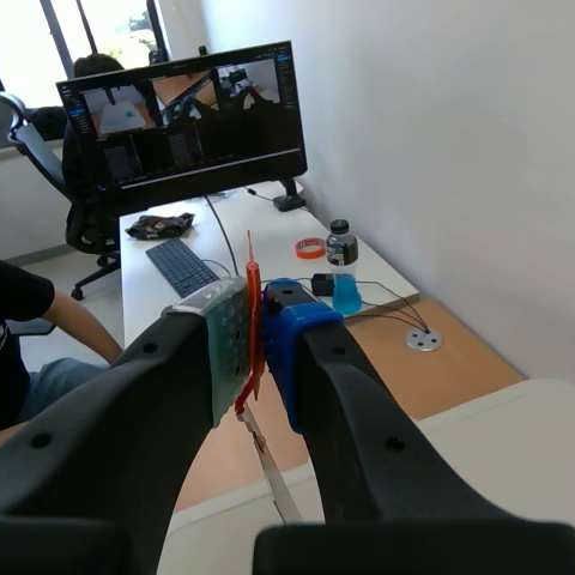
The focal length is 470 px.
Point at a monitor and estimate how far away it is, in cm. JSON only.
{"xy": [175, 131], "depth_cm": 128.9}
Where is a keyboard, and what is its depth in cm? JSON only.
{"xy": [175, 260], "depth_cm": 141.4}
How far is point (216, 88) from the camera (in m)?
1.272
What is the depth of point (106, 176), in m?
1.290
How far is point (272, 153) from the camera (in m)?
1.391
